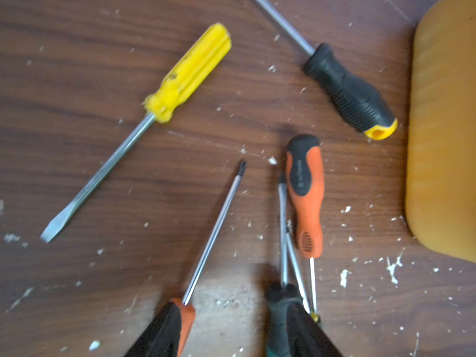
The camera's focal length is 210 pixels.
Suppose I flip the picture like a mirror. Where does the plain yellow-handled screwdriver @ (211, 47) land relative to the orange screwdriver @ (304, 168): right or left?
right
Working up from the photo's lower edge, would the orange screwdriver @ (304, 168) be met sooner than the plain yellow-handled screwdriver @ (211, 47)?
yes
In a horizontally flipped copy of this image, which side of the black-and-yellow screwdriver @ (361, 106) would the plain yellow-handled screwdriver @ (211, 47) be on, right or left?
right
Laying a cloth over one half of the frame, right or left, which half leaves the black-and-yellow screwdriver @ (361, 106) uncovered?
left
